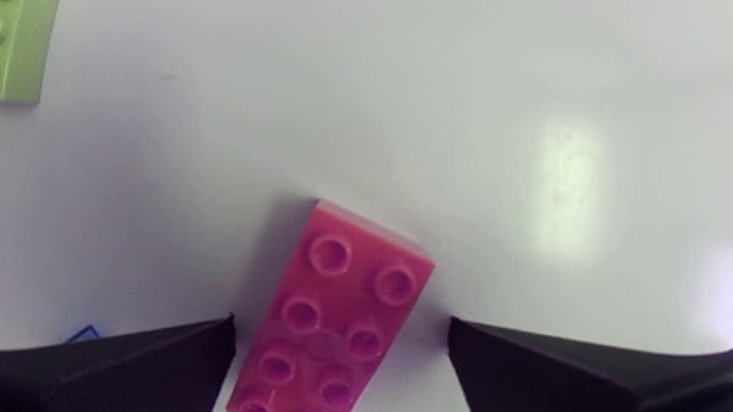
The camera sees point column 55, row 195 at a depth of 104 millimetres.
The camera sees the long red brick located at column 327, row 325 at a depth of 99 millimetres.
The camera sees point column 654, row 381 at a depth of 45 millimetres.
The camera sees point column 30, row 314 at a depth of 109 millimetres.
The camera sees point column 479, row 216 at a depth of 109 millimetres.
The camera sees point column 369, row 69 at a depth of 103 millimetres.
